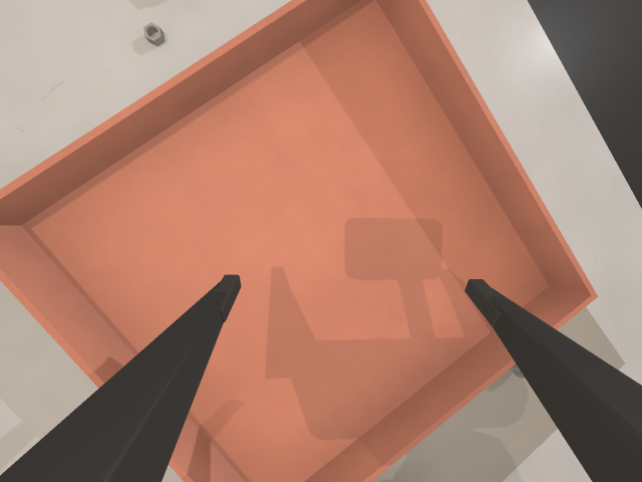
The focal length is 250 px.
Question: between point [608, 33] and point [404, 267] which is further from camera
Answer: Point [608, 33] is more distant.

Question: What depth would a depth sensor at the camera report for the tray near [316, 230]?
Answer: It's about 17.6 centimeters away.

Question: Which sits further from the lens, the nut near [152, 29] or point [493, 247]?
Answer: I'd go with point [493, 247].

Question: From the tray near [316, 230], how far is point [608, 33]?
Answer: Roughly 146.0 centimeters in a straight line.

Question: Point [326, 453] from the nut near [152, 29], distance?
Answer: Estimated: 31.2 centimeters.

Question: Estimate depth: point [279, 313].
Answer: The depth is 17.6 centimeters.

